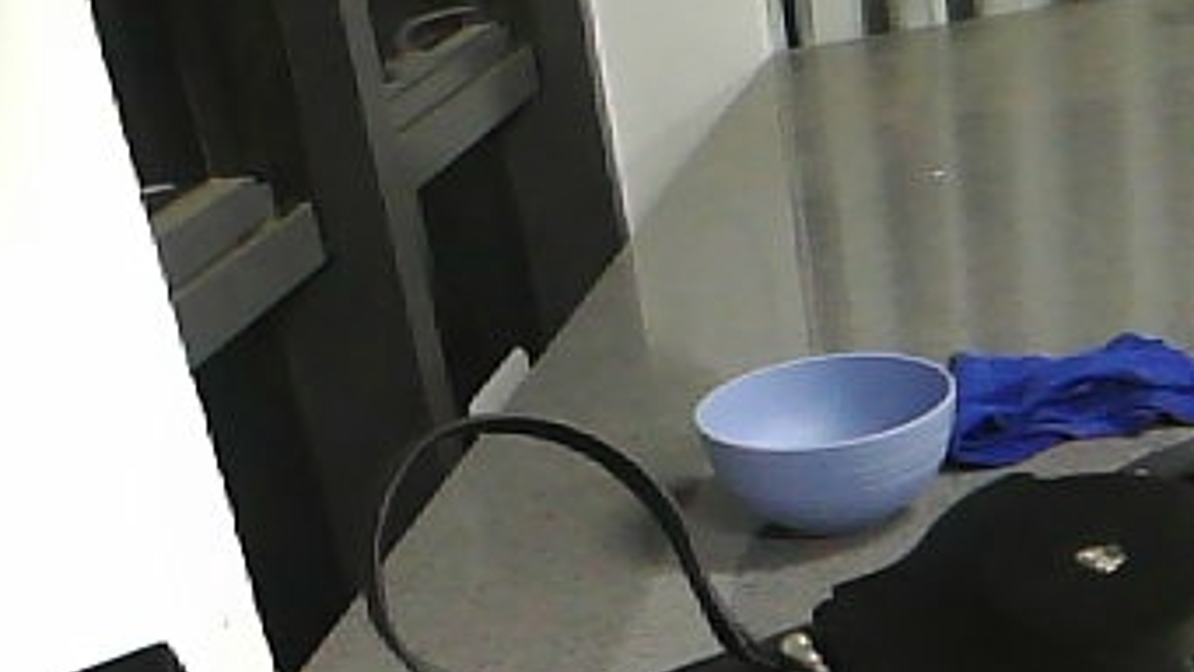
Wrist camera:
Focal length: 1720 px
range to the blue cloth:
1.039 metres
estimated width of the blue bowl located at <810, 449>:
0.128 metres
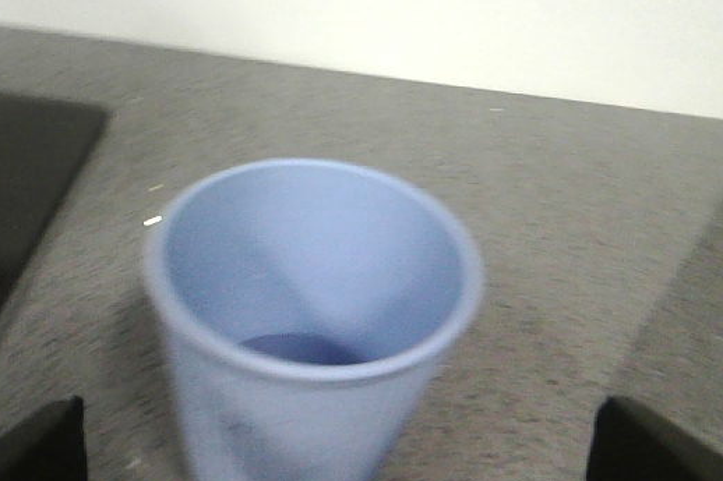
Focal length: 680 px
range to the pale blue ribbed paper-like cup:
0.224 metres
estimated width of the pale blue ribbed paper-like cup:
0.075 metres
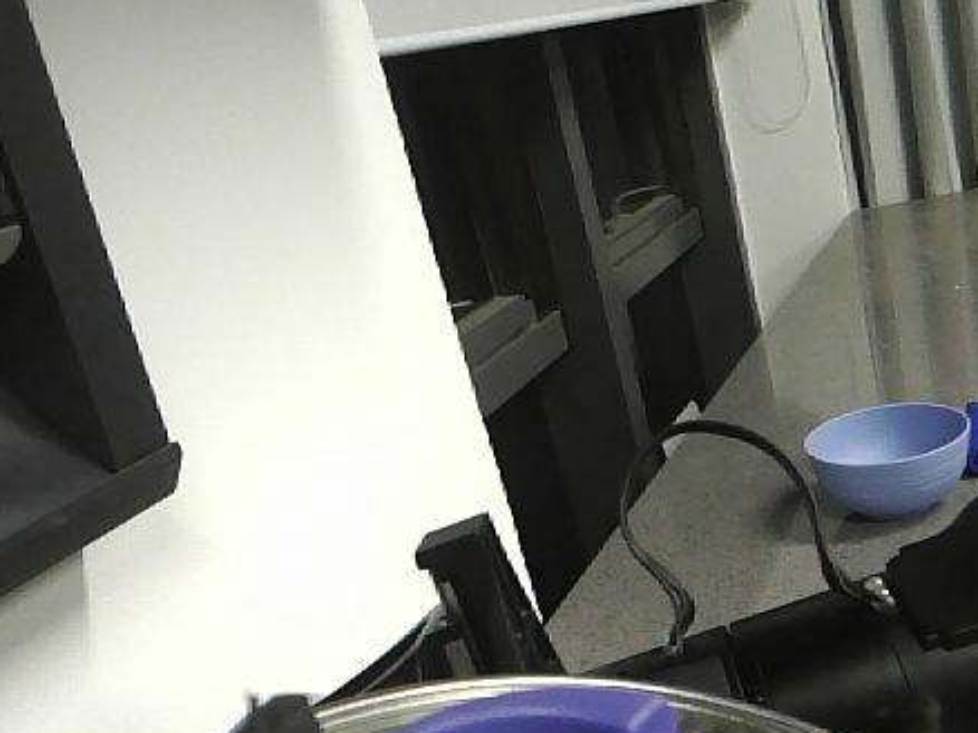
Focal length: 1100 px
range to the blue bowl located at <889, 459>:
1.025 metres
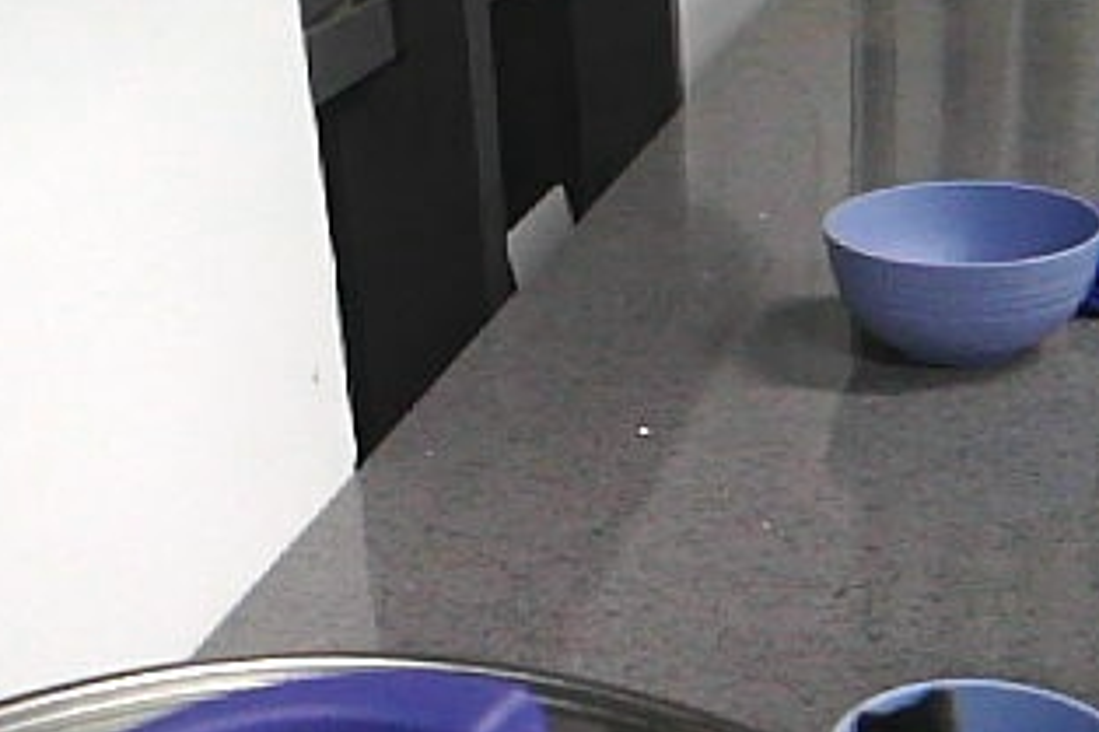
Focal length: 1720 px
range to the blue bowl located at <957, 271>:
0.871 metres
